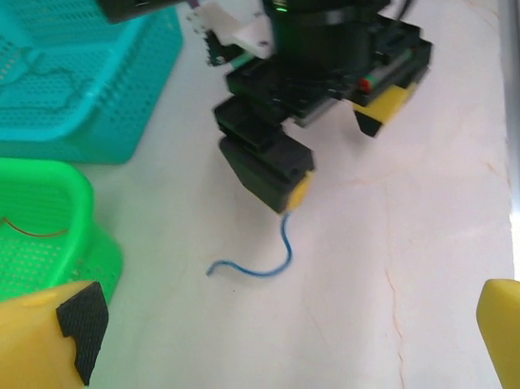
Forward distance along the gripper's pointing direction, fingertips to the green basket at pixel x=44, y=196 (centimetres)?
roughly 20.2 centimetres

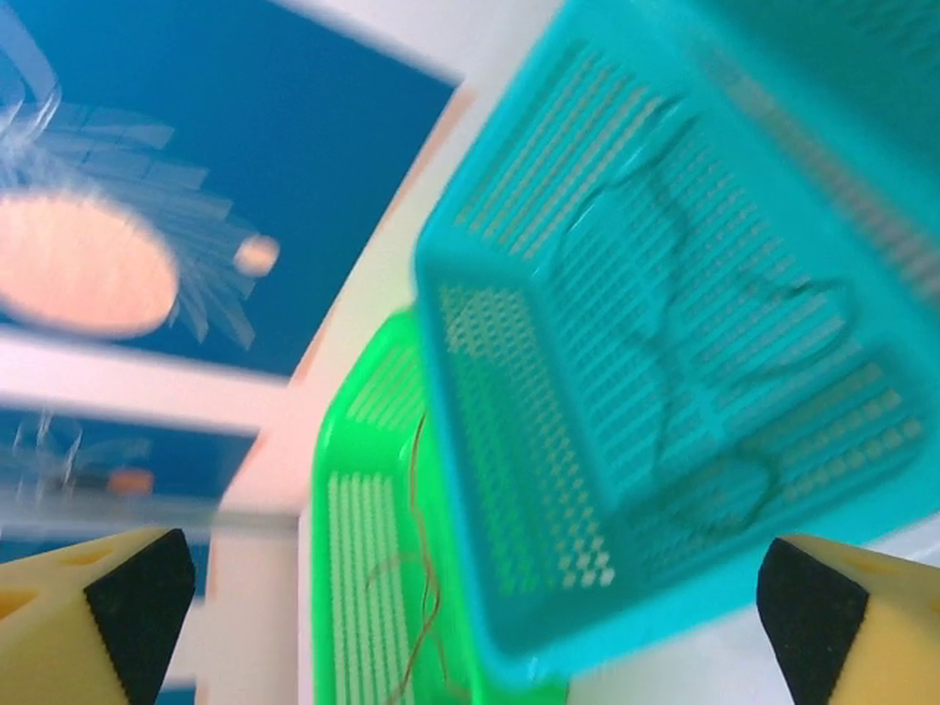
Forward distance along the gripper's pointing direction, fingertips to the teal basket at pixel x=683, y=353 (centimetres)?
roughly 25.1 centimetres

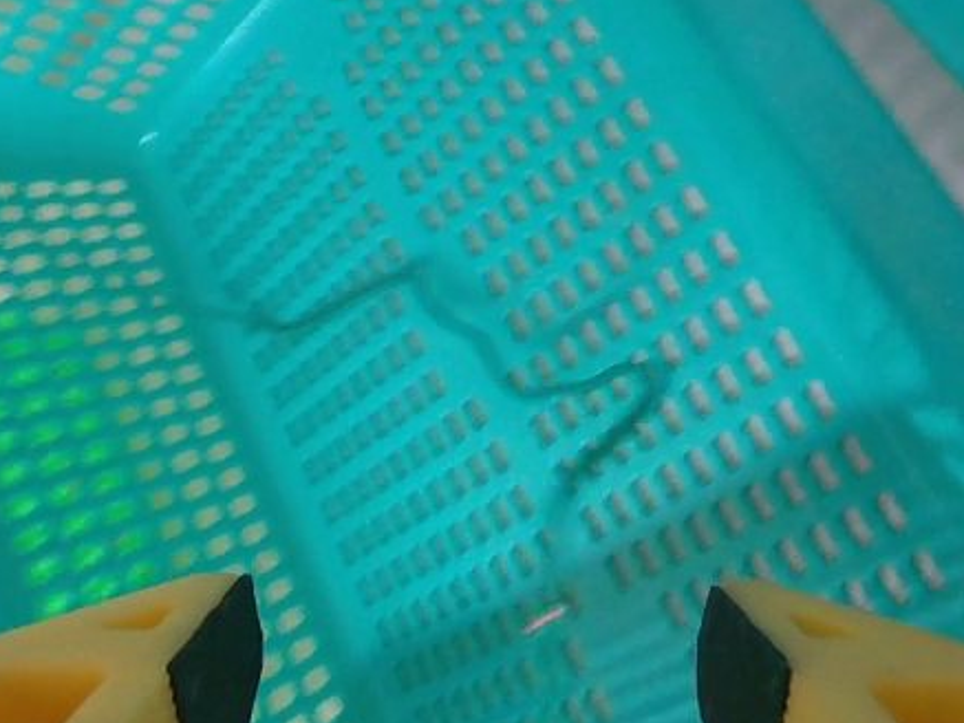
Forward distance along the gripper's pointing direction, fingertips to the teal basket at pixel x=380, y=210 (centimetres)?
roughly 20.1 centimetres

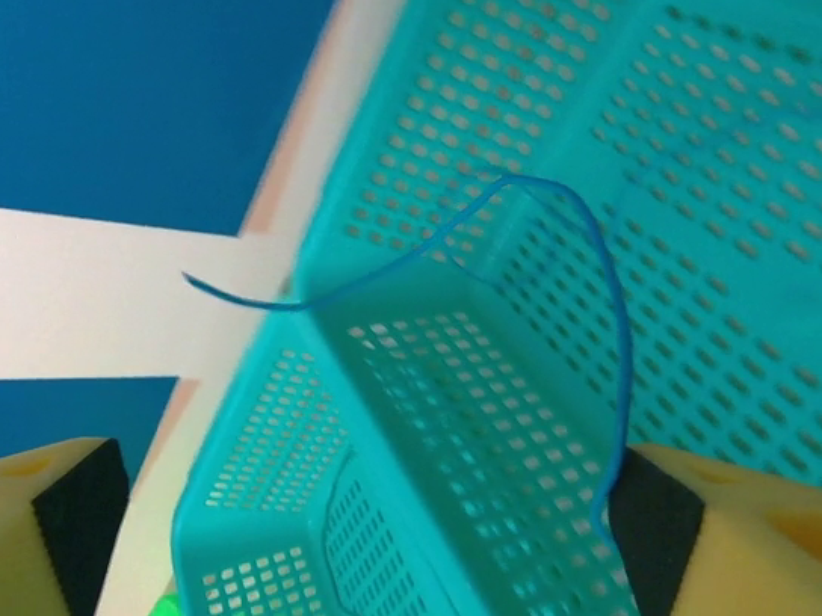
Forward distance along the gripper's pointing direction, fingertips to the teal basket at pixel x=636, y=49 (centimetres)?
roughly 23.3 centimetres

